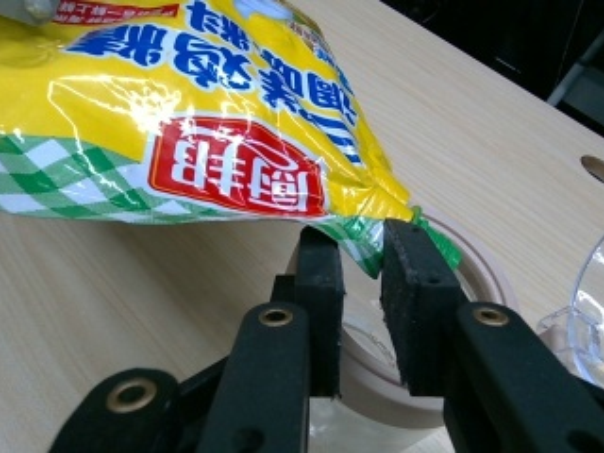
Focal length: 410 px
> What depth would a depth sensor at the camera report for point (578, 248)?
approximately 0.32 m
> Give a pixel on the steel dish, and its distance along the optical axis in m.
This image doesn't seem to have a steel dish in it.
